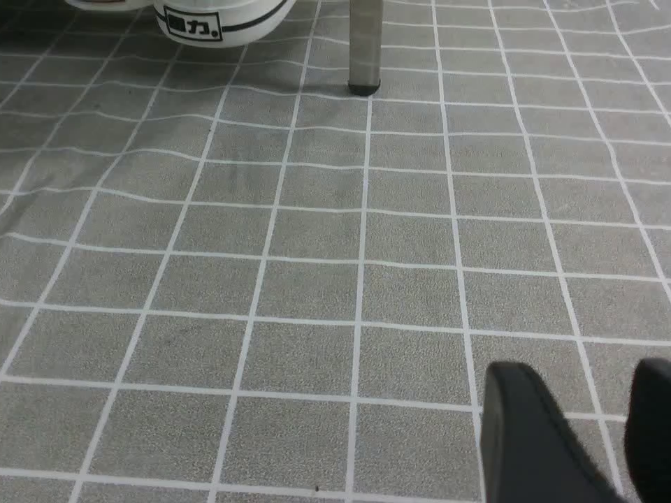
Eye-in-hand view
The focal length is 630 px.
Next: depth of the shelf leg at <365, 48> minus depth of the point at <11, 349>.
A) 13.8 centimetres
B) 5.8 centimetres
C) 8.9 centimetres
A

Next: depth of the point at <532, 302> minus depth of the point at <351, 410>.
A) 22.7 centimetres
B) 13.3 centimetres
C) 7.7 centimetres
D) 4.5 centimetres
D

Next: depth of the point at <266, 249> minus depth of the point at <168, 464>.
A) 26.9 centimetres
B) 15.2 centimetres
C) 8.6 centimetres
D) 4.9 centimetres
C

